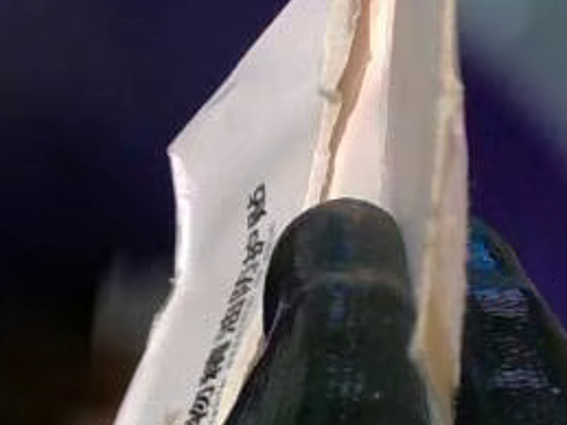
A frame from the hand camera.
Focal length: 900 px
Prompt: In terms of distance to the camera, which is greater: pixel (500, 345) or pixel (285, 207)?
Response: Pixel (285, 207)

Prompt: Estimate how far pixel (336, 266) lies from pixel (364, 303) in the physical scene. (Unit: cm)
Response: 0.6cm

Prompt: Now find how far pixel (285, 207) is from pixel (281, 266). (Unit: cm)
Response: 7.4cm

